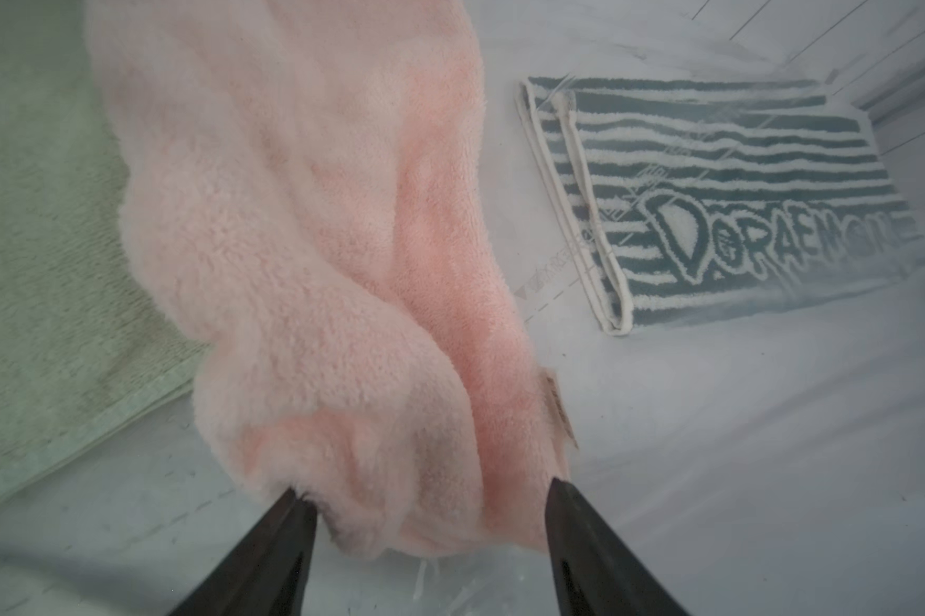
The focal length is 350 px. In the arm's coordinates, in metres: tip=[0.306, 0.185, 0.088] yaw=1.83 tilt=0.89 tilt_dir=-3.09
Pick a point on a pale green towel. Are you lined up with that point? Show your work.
Pale green towel: at (24, 232)
Going straight down, the gripper lands at: (422, 496)
Gap right in the picture ~ -0.154 m
Gap up in the picture ~ 0.084 m
Picture right, in the arm's axes = (cos(yaw), sin(yaw)) = (cos(1.83), sin(1.83)) = (-0.256, 0.967)
Picture up, in the arm's axes = (-sin(yaw), cos(yaw)) = (-0.967, -0.256)
Move = gap right * picture right + gap up * picture up = -0.154 * (-0.256, 0.967) + 0.084 * (-0.967, -0.256) = (-0.042, -0.170) m
New position = tip + move = (0.306, 0.185) + (-0.042, -0.170) = (0.264, 0.015) m
Length of the move = sqrt((-0.042)**2 + (-0.170)**2) = 0.175 m
Lined up (within 0.02 m)? 0.175 >= 0.02, so no
